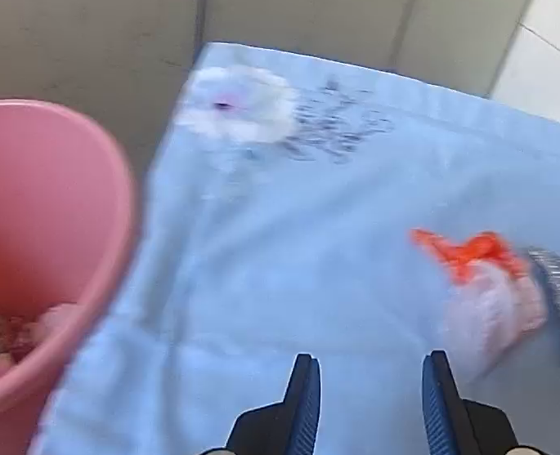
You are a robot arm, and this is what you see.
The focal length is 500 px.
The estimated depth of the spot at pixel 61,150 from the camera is 11.9 inches.
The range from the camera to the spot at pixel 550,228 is 11.7 inches.
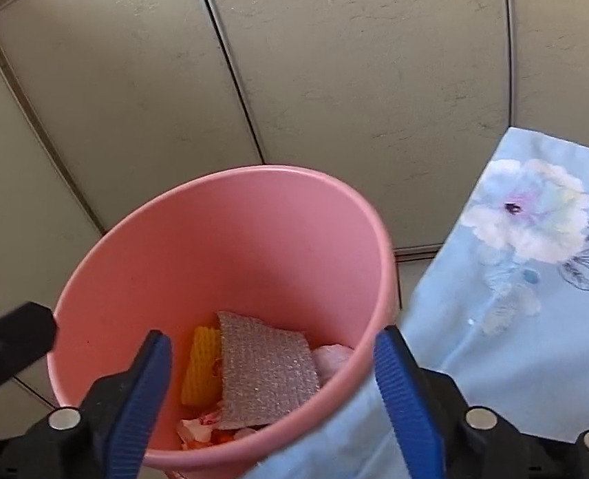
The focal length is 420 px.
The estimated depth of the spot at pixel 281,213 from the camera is 12.7 inches.
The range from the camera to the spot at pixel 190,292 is 14.3 inches.
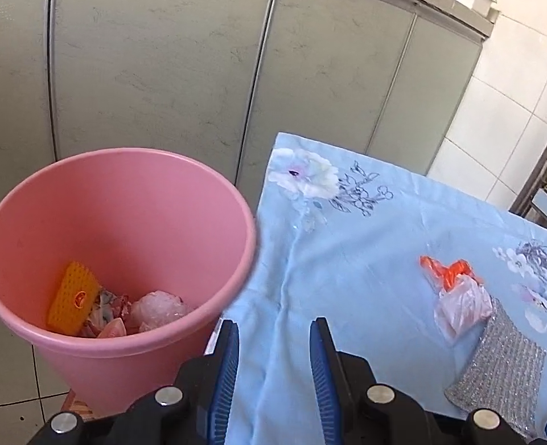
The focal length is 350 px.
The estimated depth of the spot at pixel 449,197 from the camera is 15.9 inches.
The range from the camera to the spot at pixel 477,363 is 9.0 inches.
